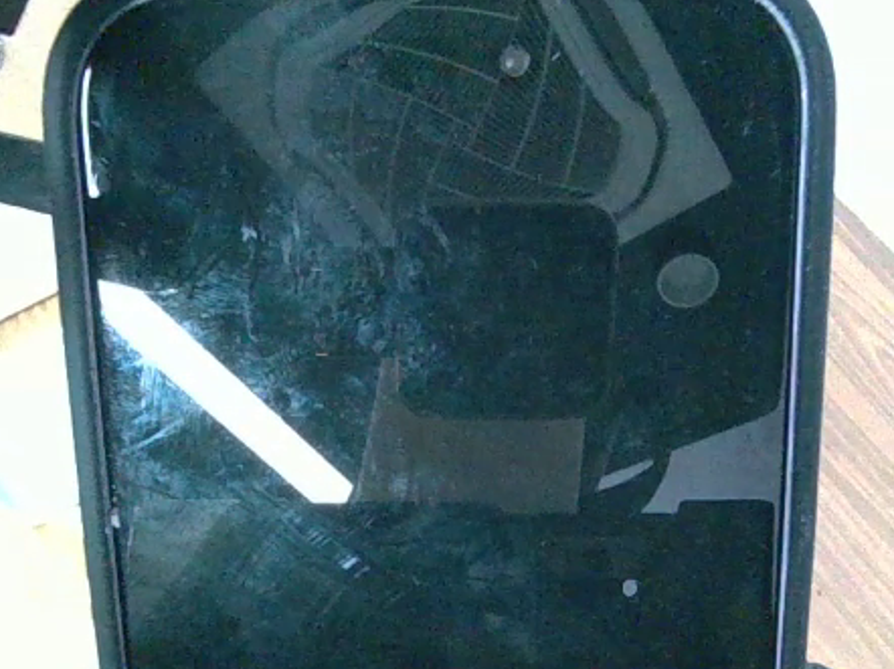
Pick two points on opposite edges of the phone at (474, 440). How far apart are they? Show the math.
Real size: about 7.5 cm
Endpoints: (77, 440), (818, 440)
Apparent size = 818 - 77 = 741 px
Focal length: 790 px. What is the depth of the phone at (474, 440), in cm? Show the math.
Distance = focal length * real size / apparent size = 790 * 7.5 / 741 = 8.0 cm
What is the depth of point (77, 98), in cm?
7.5
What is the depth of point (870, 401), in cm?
39.4
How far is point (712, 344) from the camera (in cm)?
7.8
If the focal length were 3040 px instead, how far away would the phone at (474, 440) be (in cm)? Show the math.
Distance = focal length * real size / apparent size = 3040 * 7.5 / 741 = 30.8 cm
